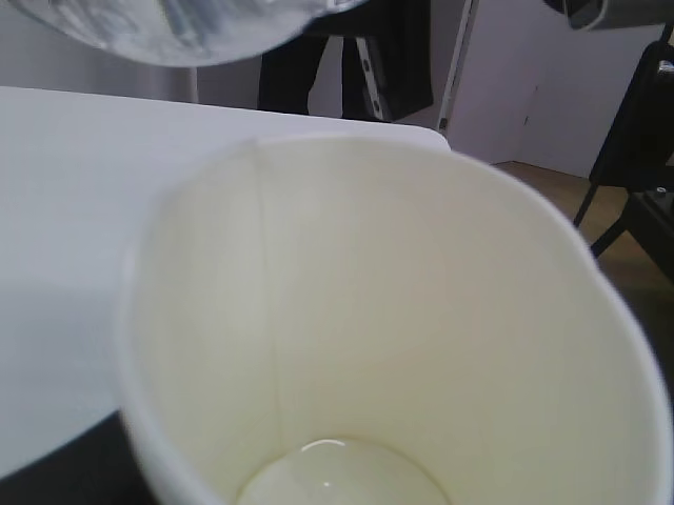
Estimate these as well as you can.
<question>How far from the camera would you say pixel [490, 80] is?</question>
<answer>~80.5 in.</answer>
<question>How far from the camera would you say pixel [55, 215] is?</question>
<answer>~13.8 in.</answer>
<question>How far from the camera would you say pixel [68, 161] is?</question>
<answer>~16.2 in.</answer>
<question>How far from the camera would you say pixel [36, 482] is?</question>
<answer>~2.6 in.</answer>
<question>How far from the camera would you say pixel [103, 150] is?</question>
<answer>~17.1 in.</answer>
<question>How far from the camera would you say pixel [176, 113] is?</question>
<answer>~20.3 in.</answer>
